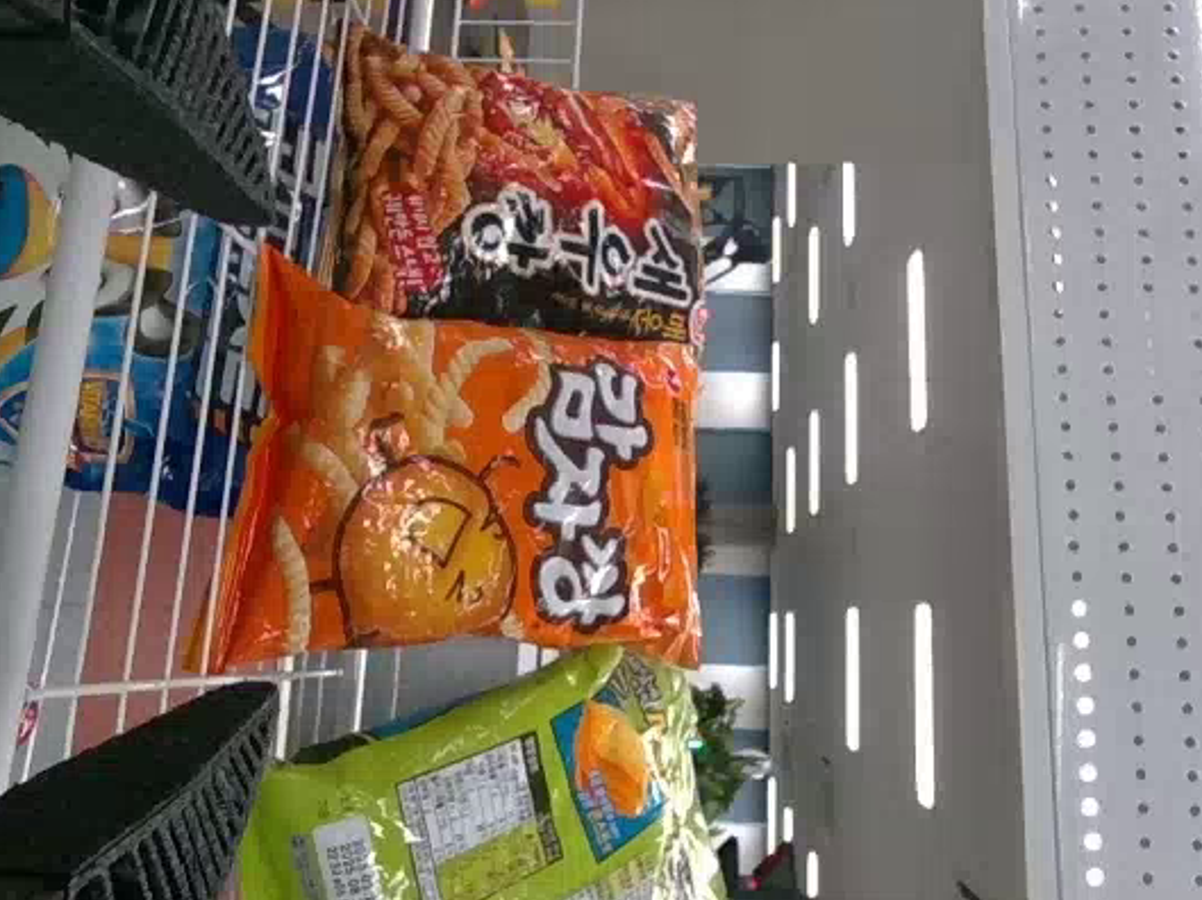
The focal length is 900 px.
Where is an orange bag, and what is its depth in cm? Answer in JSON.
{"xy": [455, 476], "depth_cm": 36.6}
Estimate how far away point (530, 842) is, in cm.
38.3
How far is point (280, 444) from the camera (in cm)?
34.2
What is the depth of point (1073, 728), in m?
0.440
